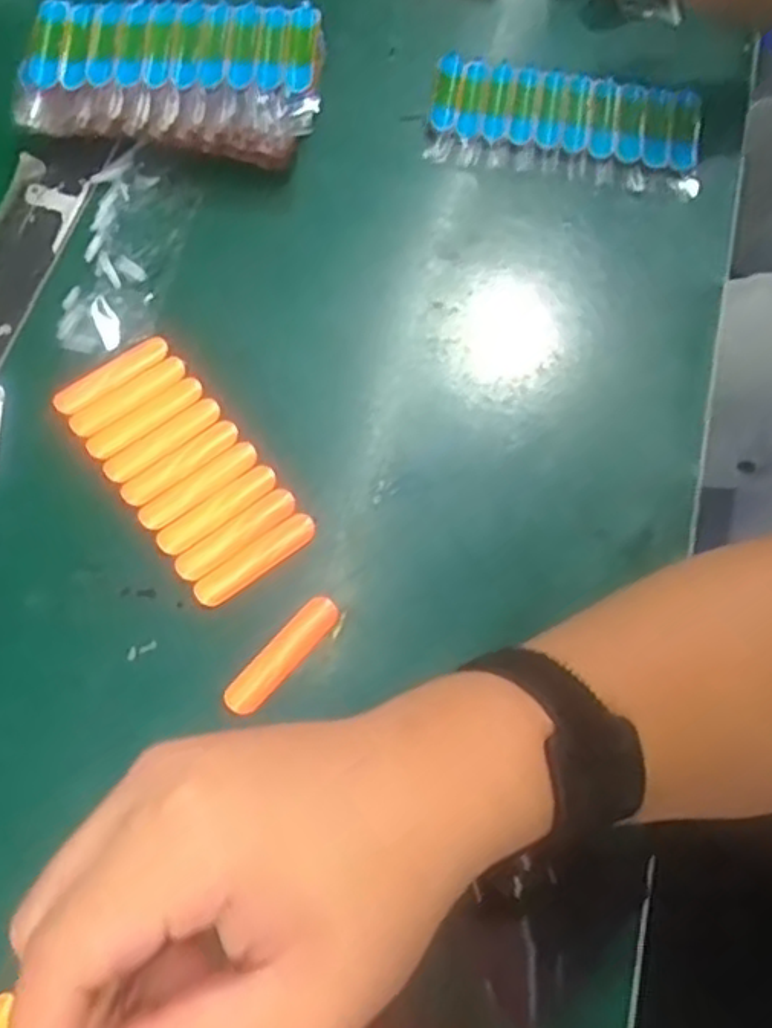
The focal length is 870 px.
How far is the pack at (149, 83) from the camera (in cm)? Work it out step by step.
Opposite edges: (16, 78), (318, 83)
Physical size ≈ 16.9 cm
Size in pixels = √((318 − 16)² + (83 − 78)²) = 302 px
Depth = focal length × physical size / size in pixels = 870 × 16.9 / 302 = 48.7 cm
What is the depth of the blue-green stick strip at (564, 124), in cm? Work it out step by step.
Opposite edges: (429, 103), (699, 145)
Physical size ≈ 15.7 cm
Size in pixels = √((699 − 429)² + (145 − 103)²) = 273 px
Depth = focal length × physical size / size in pixels = 870 × 15.7 / 273 = 50.0 cm
